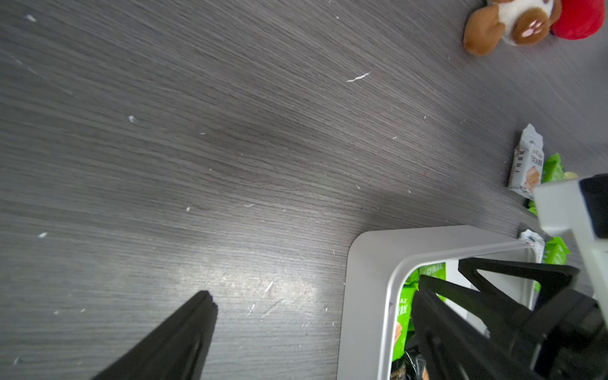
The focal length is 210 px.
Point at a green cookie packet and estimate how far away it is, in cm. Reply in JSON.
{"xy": [404, 325], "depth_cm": 18.0}
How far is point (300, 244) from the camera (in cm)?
17.1
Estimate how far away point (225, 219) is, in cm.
14.8
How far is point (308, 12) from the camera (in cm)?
15.5
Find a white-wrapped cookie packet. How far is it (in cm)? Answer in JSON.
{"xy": [528, 159], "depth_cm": 26.6}
